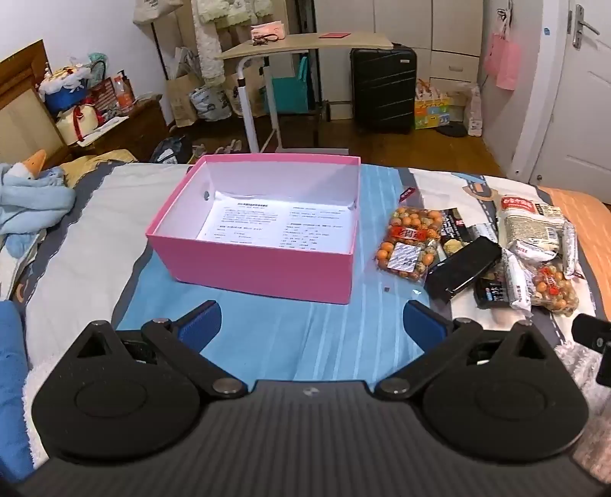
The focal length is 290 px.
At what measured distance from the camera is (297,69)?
1603 millimetres

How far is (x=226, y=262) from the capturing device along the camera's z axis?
367mm

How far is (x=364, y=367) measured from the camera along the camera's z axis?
0.319 metres

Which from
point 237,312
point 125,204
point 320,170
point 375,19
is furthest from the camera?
point 375,19

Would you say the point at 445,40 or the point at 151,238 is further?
the point at 445,40

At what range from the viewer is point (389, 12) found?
1.222 metres

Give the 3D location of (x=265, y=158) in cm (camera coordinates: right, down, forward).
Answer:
(-7.8, -13.5, 47.9)

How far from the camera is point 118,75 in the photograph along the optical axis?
35.32 inches

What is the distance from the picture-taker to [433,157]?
1.426 meters

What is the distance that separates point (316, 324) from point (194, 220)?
28.7cm

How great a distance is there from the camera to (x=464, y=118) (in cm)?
160.8

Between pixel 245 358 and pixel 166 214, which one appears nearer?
pixel 245 358

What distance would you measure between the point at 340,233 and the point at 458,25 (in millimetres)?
1694

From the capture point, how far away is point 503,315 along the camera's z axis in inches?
12.99

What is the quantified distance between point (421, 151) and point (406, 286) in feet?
4.280

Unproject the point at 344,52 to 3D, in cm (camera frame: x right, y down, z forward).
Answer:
(20.4, -109.4, 143.2)

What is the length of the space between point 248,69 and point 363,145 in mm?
777

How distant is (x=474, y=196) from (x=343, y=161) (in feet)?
0.979

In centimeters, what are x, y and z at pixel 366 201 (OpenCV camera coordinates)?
(10.8, -6.7, 53.5)

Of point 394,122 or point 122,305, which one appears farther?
point 394,122

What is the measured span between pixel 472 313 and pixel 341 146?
1.347 meters

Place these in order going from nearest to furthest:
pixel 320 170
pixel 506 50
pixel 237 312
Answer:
pixel 237 312
pixel 320 170
pixel 506 50

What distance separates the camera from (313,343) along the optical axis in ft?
1.147
